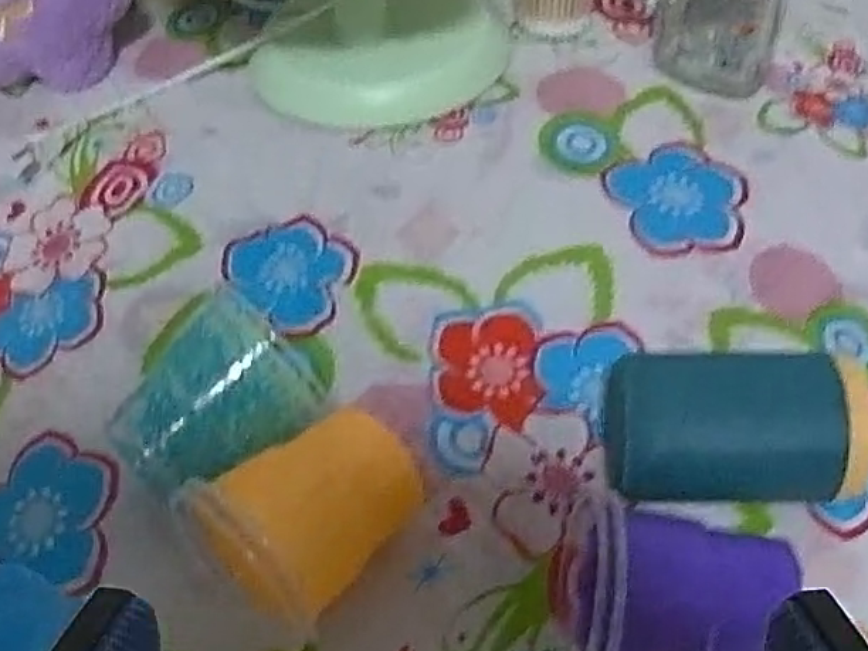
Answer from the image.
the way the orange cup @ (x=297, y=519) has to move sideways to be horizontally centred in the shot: right.
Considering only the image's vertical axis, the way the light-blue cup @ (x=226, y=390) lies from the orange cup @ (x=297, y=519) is up.
